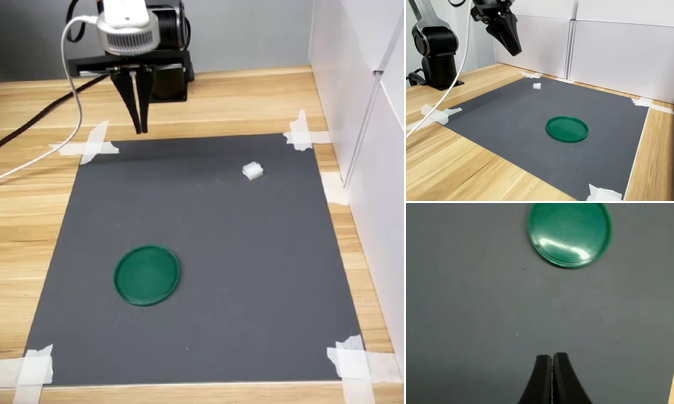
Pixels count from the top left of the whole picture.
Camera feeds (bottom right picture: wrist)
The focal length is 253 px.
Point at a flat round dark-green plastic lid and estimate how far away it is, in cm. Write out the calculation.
Pixel: (569, 232)
Edges: (529, 235), (610, 235)
Size in the image = 610 - 529 = 81 px
Real size ~ 8.6 cm
Distance = focal length * real size / size in the image = 253 * 8.6 / 81 = 26.9 cm
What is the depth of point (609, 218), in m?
0.271
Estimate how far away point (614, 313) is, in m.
0.265
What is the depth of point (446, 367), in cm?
24.4
